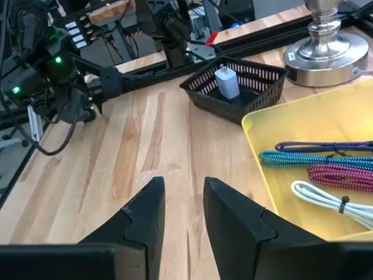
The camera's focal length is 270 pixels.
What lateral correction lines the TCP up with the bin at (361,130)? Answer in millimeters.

Right: 258 mm

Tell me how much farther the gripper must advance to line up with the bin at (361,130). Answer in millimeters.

Approximately 243 mm

